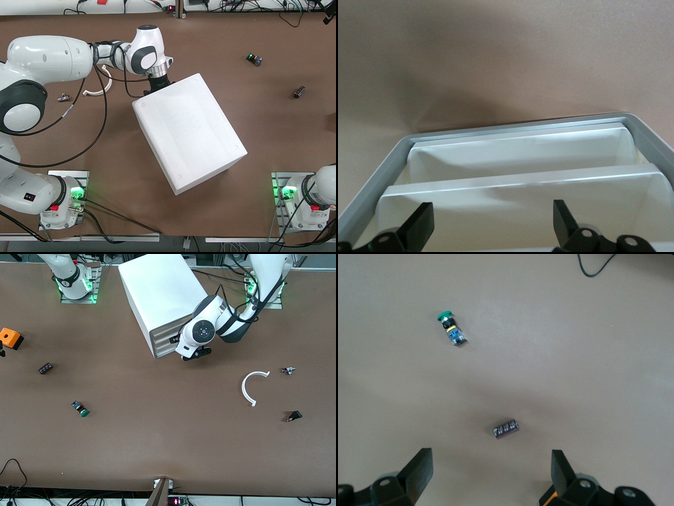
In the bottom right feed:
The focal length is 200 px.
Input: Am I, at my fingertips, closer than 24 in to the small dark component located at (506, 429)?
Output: Yep
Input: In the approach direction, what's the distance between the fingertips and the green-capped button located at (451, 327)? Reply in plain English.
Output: Along the gripper's pointing direction, the green-capped button located at (451, 327) lies ahead of the fingertips by 326 mm.
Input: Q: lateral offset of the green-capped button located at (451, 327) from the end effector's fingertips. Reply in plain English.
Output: Taken left-right from the claw, the green-capped button located at (451, 327) is located 116 mm to the left.
